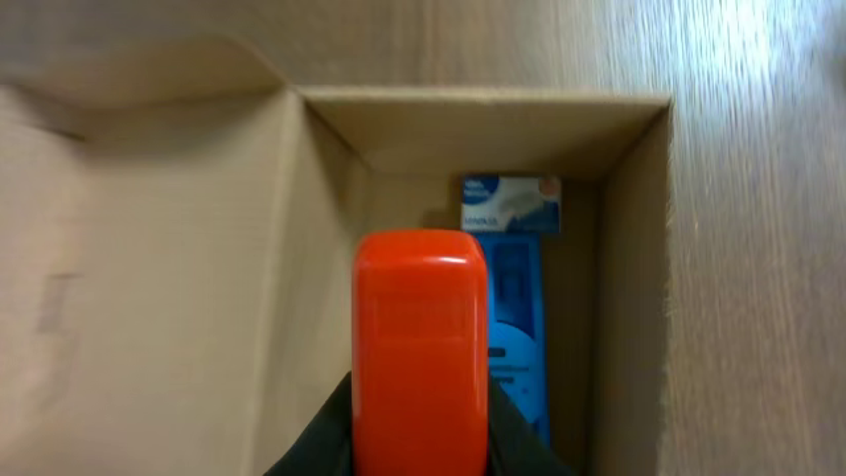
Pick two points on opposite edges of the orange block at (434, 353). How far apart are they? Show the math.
Actual span ≈ 1.9 cm
Endpoints: (353, 353), (485, 353)
Span in pixels = 485 - 353 = 132 px
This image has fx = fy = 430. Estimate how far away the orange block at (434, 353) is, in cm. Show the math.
Distance from the camera = focal length * actual span / span in pixels = 430 * 1.9 / 132 = 6.2 cm
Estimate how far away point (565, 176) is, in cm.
23.0
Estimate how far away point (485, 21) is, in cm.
26.1
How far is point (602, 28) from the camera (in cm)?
24.8
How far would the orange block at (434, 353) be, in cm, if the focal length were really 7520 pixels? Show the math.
Distance from the camera = focal length * actual span / span in pixels = 7520 * 1.9 / 132 = 108.2 cm
